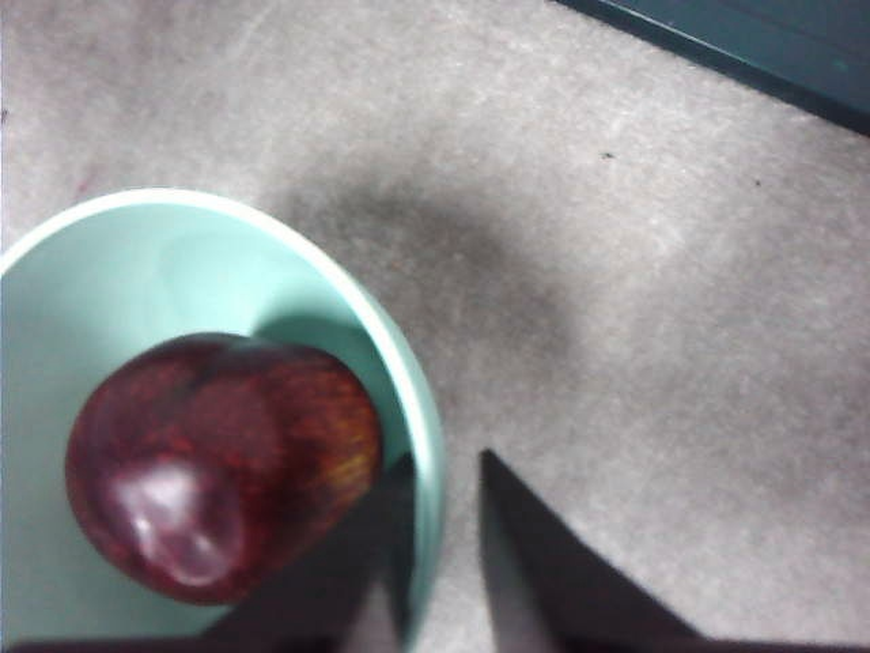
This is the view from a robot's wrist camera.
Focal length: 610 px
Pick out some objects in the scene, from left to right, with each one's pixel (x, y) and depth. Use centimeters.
light green bowl: [102, 282], 15.0 cm
dark green tray: [813, 56], 13.4 cm

